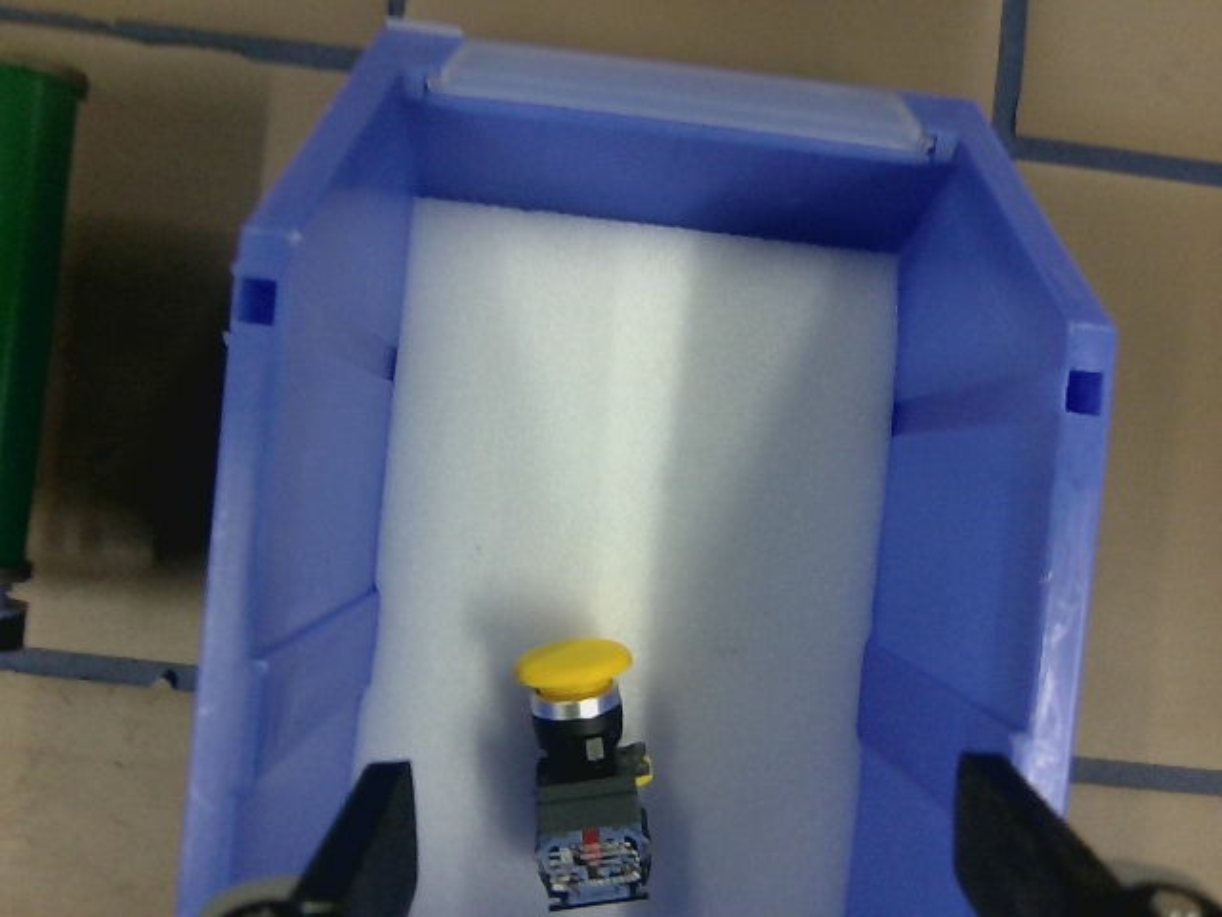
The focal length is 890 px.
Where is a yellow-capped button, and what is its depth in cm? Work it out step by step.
Location: (569, 669)
Endpoints: (519, 677), (630, 663)
Span in pixels = sqrt((630 - 519)**2 + (677 - 663)**2) = 112 px
True span ~ 3.6 cm
Distance from the camera = focal length * true span / span in pixels = 890 * 3.6 / 112 = 28.6 cm
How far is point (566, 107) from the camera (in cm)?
27.3
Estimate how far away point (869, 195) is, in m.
0.29
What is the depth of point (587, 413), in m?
0.31
